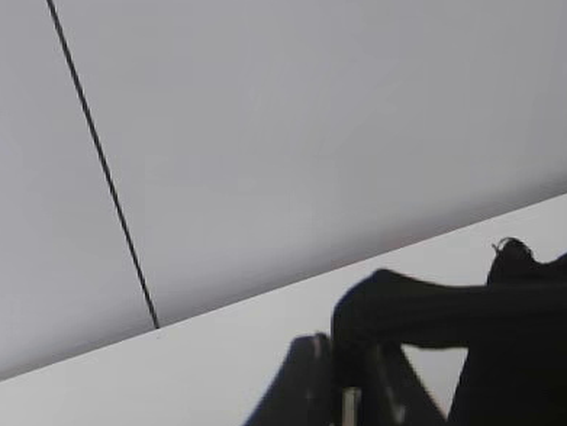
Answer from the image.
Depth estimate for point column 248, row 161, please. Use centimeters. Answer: The camera is 48.8 centimeters from point column 248, row 161.
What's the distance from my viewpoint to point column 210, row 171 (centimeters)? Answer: It's about 48.3 centimeters away.
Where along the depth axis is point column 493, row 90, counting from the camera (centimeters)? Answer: 51.9 centimeters from the camera.
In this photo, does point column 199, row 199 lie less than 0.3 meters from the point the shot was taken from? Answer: No.
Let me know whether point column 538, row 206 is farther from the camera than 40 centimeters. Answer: Yes.
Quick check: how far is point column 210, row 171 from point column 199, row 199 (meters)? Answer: 0.023 meters
